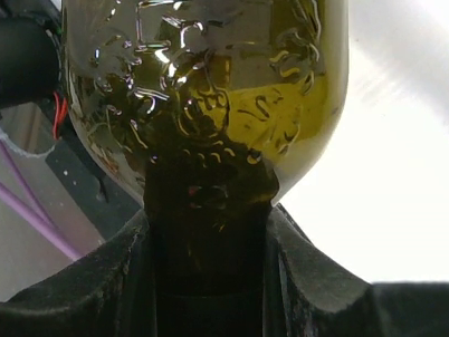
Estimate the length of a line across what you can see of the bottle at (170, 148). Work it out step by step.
Actual size ≈ 5.7 cm
Opposite edges: (87, 148), (323, 148)
Size in the image = 323 - 87 = 236 px
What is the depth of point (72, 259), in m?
0.395
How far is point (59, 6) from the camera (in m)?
0.324
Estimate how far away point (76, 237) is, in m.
0.393
